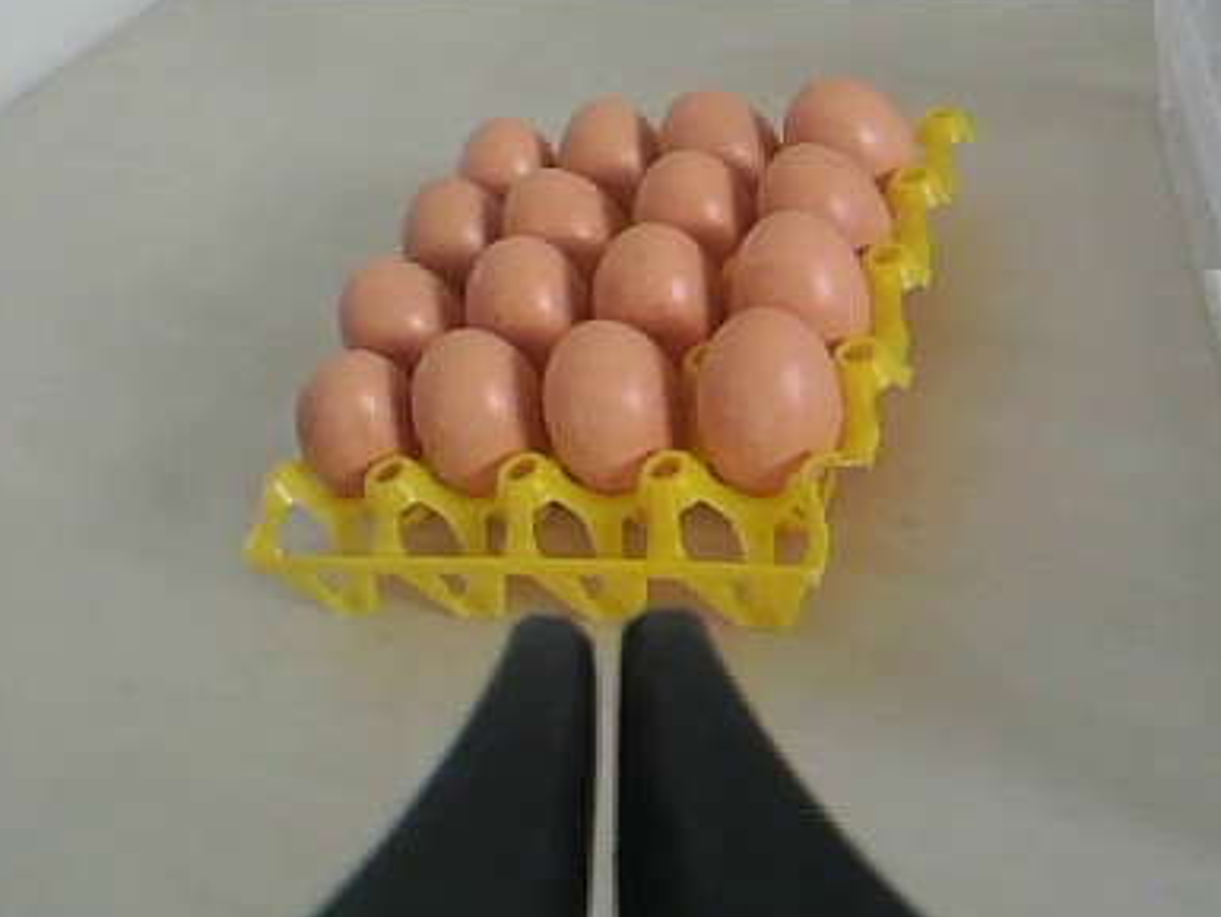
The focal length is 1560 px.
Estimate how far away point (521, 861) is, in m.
0.081
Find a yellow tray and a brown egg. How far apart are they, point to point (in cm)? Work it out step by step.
Yellow tray: at (743, 553), depth ≈ 45.9 cm
Brown egg: at (765, 404), depth ≈ 44.9 cm
Difference across the image ≈ 4.5 cm
Depth difference = 45.9 - 44.9 = 1.0 cm
Straight-line distance = √(difference across the image² + depth difference²) = √(4.5² + 1.0²) = 4.6 cm
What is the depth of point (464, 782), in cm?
9.0
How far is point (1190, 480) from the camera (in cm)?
45.4
